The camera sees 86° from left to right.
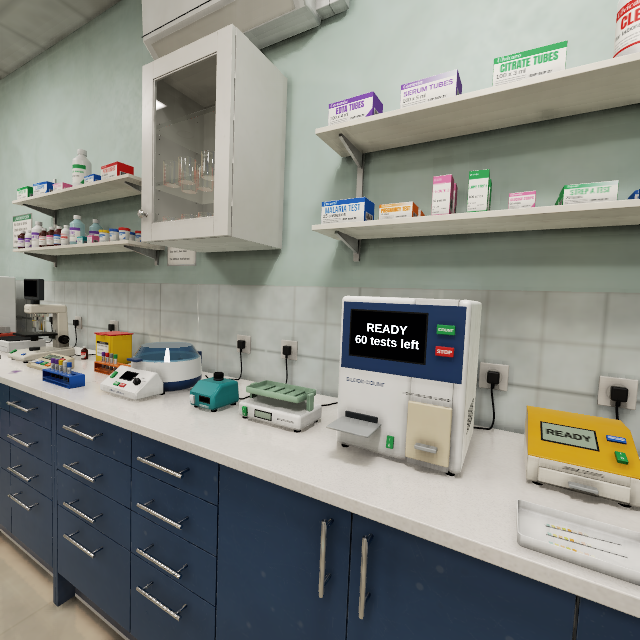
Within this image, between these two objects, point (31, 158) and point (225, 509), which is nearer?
point (225, 509)

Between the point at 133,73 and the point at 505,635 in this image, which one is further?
the point at 133,73

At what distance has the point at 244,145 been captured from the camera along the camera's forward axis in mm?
1262

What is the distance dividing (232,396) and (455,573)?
2.742 ft

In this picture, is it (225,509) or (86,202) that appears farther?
(86,202)

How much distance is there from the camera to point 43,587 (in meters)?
1.500

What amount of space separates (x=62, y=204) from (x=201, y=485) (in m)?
2.254

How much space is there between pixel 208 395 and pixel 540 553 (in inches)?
37.46

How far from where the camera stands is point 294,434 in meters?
1.003

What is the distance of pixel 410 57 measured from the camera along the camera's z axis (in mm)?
1209

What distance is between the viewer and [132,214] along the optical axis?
2018 millimetres

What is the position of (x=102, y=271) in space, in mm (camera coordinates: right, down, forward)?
(-1390, -310, 2190)

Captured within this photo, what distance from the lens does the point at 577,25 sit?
979mm

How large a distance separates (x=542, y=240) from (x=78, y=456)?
1769 mm

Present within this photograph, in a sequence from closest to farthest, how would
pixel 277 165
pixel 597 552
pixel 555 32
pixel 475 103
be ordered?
pixel 597 552
pixel 475 103
pixel 555 32
pixel 277 165

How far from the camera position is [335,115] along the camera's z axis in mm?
1135

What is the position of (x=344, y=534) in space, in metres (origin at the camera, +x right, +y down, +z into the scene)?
(0.053, 0.468, 0.747)

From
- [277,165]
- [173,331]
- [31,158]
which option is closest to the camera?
[277,165]

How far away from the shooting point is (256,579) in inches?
34.48

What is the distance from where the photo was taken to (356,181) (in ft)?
4.343

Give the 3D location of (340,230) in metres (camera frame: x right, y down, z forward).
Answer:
(0.069, -0.303, 1.159)

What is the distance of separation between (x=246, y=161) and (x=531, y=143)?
0.948 metres

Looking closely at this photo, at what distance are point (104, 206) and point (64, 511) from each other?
171.0 cm
